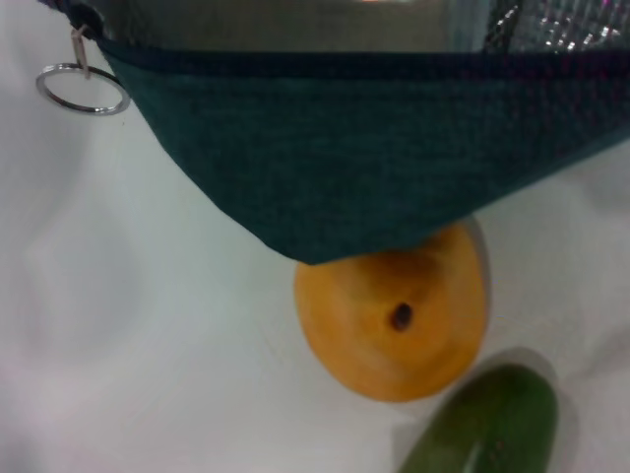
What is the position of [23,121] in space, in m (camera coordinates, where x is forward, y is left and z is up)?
(0.301, 0.149, 0.058)

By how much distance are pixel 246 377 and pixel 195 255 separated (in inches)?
2.41

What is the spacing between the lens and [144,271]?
0.923 ft

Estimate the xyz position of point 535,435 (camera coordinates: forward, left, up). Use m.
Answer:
(0.219, -0.078, -0.072)

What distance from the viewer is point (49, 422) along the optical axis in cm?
27.8

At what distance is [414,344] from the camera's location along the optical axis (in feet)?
0.640

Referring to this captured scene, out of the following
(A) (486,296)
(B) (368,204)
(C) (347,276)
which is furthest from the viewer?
(A) (486,296)

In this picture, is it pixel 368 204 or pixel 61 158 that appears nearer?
pixel 368 204

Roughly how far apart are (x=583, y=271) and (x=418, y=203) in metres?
0.144

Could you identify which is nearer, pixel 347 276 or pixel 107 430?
pixel 347 276

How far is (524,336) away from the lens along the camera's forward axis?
0.829 feet

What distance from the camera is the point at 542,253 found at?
0.255 metres

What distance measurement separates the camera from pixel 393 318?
18.9 centimetres

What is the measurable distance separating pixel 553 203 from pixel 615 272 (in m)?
0.038

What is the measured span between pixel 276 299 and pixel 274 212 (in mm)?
126

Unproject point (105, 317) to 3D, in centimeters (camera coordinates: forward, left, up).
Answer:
(28.1, 10.1, -3.7)

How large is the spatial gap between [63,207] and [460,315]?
0.198 meters

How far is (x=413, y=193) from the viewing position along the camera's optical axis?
13.7 cm

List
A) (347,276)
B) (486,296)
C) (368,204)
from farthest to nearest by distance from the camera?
(486,296)
(347,276)
(368,204)

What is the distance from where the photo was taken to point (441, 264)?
196 millimetres

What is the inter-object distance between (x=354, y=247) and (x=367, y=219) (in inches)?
0.44

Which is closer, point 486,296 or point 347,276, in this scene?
point 347,276

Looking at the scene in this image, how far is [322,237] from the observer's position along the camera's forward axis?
152mm
